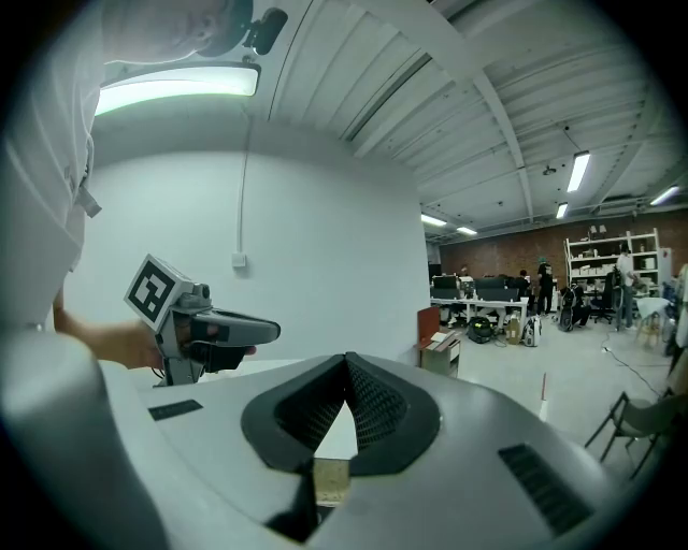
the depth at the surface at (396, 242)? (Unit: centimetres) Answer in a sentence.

In camera coordinates, the surface at (396, 242) has a depth of 172.2 centimetres.

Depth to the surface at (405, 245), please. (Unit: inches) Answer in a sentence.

Along the camera's viewing axis, the surface at (405, 245) is 71.0 inches out.

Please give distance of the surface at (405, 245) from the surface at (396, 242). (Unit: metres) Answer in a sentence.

Measured point to point, the surface at (405, 245) and the surface at (396, 242) are 0.165 metres apart.

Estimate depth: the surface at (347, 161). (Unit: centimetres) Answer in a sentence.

The distance from the camera to the surface at (347, 161) is 146.5 centimetres.

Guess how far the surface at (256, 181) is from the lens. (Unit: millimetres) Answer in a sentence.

The surface at (256, 181) appears at a camera distance of 1040 millimetres.

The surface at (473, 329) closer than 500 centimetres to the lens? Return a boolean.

True

